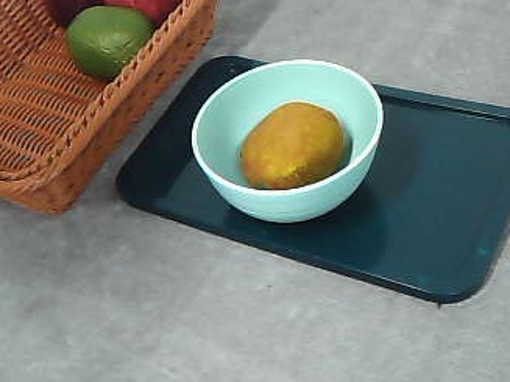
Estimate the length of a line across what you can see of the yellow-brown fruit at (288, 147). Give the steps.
True size ≈ 7.0 cm
Edge pixels: (241, 167), (342, 126)
Size in the image = sqrt((342 - 241)^2 + (167 - 126)^2) = 109 px
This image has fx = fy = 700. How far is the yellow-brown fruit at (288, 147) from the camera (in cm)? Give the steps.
Distance = focal length * true size / size in the image = 700 * 7.0 / 109 = 45.0 cm
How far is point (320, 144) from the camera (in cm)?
44.1
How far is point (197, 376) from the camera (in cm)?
41.8
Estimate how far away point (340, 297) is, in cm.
43.2
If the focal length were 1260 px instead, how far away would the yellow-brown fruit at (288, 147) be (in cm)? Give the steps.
Distance = focal length * true size / size in the image = 1260 * 7.0 / 109 = 80.9 cm
